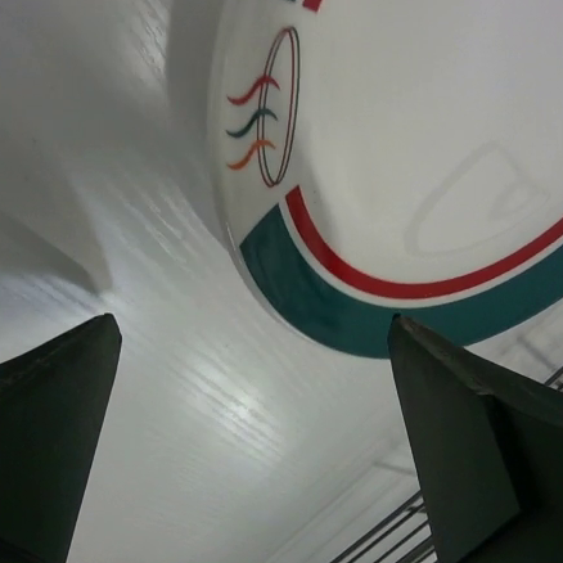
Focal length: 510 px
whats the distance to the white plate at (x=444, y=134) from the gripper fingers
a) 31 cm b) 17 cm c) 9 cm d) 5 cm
c
